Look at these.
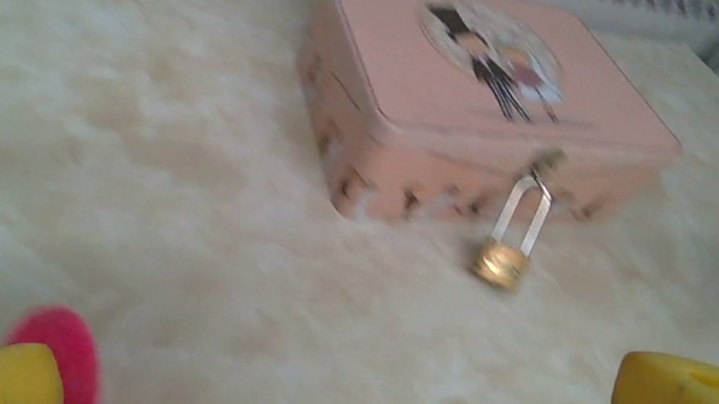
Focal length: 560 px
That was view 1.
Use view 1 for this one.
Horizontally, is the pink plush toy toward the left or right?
left
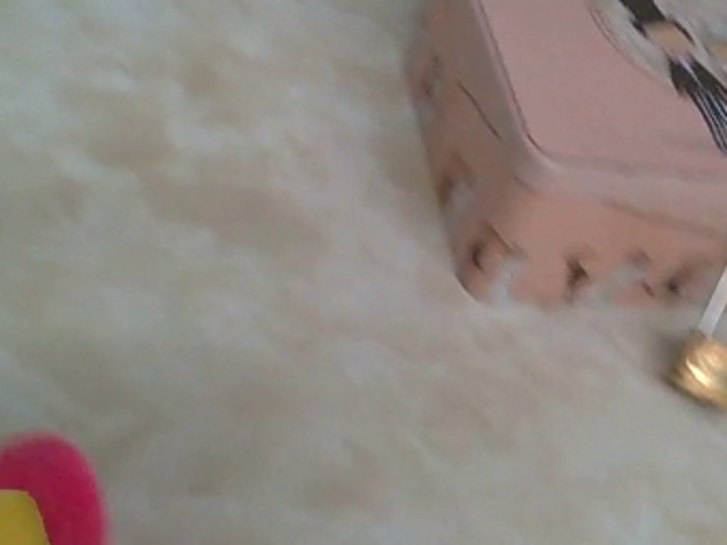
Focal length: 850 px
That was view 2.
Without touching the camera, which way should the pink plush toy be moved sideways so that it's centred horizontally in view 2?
right
